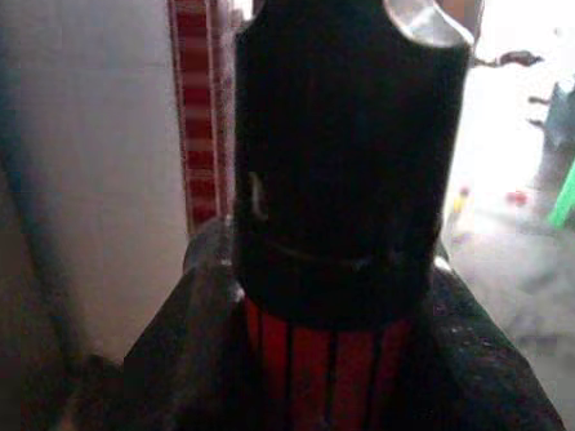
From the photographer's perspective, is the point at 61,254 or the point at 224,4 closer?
the point at 224,4

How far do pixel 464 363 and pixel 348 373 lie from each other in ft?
0.044

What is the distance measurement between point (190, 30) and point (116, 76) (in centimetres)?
14.2

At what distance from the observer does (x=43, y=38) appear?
749 mm

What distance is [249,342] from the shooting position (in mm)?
66

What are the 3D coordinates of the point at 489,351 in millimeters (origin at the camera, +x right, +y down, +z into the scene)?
(23, 16, 61)

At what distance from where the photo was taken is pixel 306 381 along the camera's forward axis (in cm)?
6.4

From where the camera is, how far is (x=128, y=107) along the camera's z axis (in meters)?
0.769

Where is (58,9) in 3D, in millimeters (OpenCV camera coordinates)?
(-319, -287, 719)

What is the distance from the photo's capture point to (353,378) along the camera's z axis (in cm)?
6.4

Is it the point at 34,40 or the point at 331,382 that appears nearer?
the point at 331,382

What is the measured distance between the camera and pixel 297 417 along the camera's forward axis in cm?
6.8

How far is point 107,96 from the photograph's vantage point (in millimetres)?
769

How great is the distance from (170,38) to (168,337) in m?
0.696

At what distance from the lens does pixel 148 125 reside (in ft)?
2.542

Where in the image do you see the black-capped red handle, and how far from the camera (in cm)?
(326, 408), 6.6 cm

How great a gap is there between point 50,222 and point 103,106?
0.267 m
